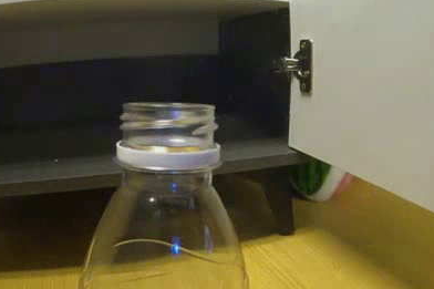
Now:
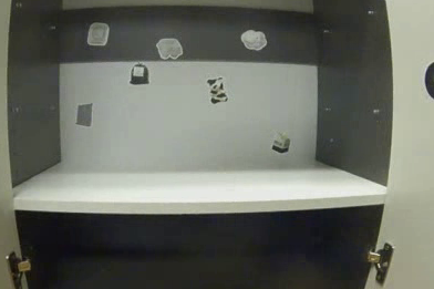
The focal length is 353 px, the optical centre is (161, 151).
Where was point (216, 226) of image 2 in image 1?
[112, 91]
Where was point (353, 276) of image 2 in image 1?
[274, 110]
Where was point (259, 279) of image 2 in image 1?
hidden
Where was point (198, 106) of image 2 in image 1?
out of view
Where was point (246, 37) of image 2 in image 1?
out of view
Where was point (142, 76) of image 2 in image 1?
out of view
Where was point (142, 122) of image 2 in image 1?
out of view
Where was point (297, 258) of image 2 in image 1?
hidden
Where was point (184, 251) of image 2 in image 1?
[79, 122]
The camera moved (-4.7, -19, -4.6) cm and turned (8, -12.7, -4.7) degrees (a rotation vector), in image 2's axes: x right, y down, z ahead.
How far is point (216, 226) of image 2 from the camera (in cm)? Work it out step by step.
Match in image 1: (112, 91)
Lens distortion: too large to triangulate
Depth ~ 63.9 cm
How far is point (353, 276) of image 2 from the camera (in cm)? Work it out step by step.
Match in image 1: (274, 110)
Lens distortion: too large to triangulate
Depth ~ 42.6 cm
